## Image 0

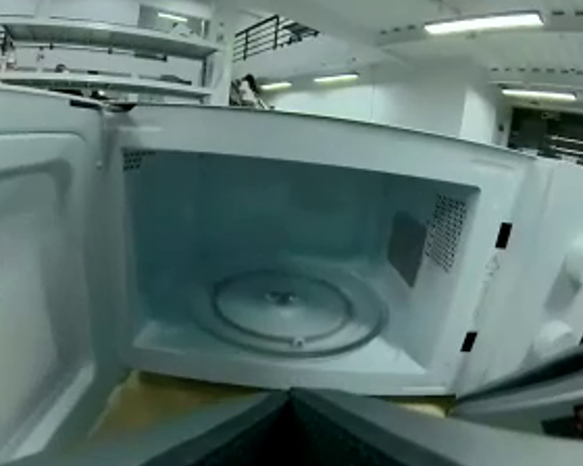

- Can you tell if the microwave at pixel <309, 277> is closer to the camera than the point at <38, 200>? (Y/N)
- N
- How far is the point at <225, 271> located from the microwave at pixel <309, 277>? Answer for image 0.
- 122 mm
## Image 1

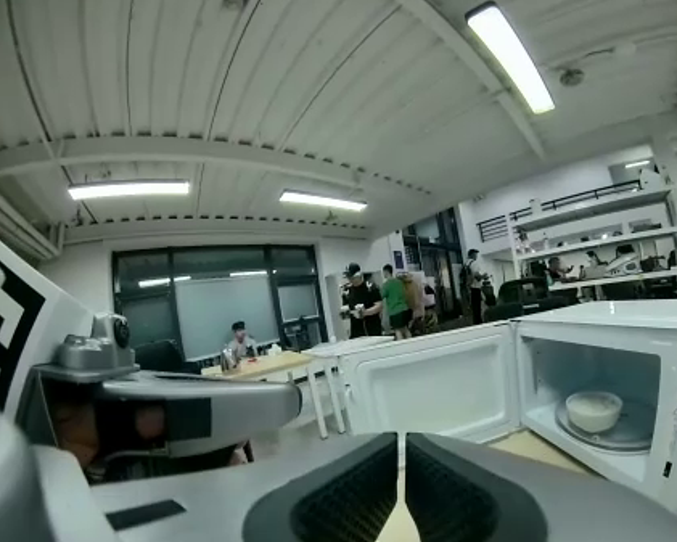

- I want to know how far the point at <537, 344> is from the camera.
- 375 mm
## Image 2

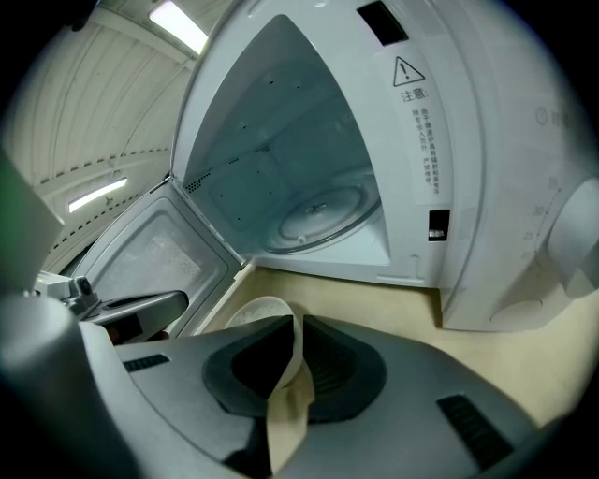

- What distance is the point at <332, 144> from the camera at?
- 278 mm
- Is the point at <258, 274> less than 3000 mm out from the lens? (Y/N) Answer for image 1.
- N
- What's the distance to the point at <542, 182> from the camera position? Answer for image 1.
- 3609 mm
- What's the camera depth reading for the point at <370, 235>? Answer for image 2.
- 143 mm
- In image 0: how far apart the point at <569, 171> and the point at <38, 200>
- 361 mm
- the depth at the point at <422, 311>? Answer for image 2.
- 96 mm
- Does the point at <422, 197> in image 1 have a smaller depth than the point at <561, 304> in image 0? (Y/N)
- N
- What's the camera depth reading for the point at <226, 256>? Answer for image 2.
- 280 mm
